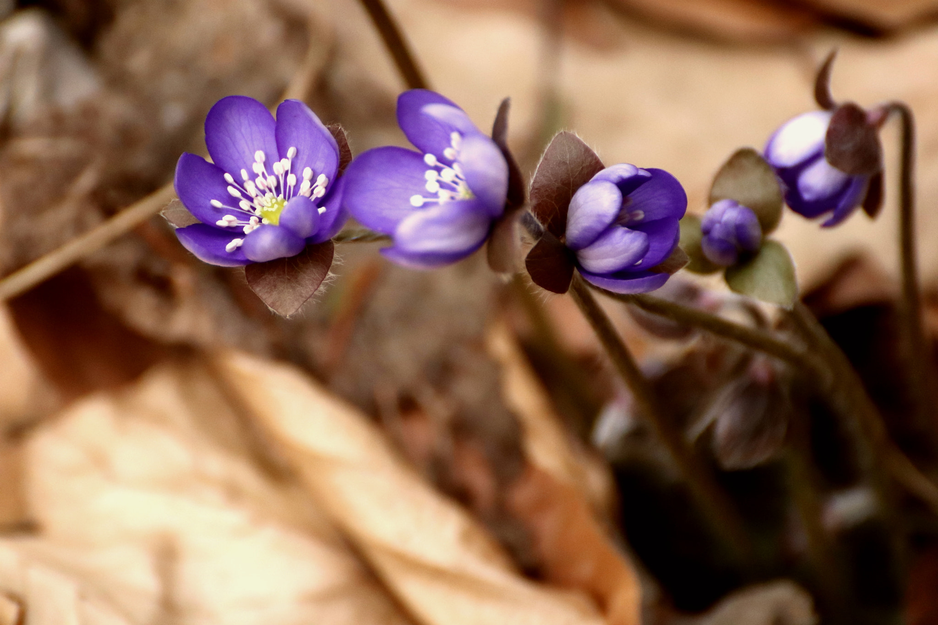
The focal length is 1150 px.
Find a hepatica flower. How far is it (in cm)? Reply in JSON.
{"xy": [431, 185], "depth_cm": 14.6}
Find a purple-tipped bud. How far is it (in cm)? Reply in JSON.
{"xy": [812, 170], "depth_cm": 17.3}
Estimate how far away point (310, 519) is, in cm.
21.0
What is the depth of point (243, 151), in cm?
15.3
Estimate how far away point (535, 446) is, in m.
0.227
